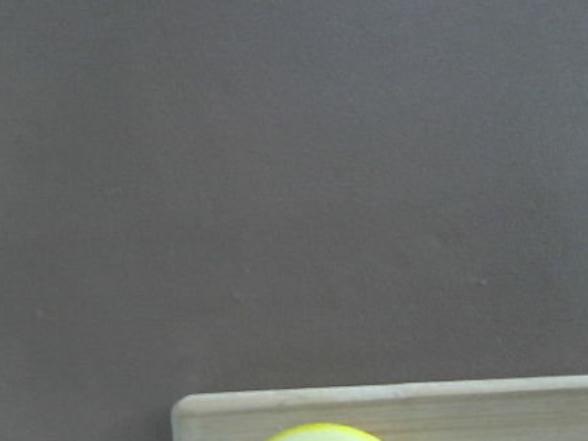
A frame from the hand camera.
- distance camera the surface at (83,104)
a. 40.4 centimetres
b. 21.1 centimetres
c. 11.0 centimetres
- b. 21.1 centimetres
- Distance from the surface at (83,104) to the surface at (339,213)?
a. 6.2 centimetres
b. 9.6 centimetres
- b. 9.6 centimetres
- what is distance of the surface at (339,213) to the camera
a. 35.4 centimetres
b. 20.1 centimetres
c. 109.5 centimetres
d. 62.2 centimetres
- b. 20.1 centimetres
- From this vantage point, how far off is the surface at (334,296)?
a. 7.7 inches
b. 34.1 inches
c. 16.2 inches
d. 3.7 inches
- a. 7.7 inches
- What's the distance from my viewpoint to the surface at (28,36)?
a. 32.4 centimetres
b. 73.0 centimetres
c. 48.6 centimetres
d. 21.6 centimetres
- d. 21.6 centimetres
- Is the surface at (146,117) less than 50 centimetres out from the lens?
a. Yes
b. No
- a. Yes
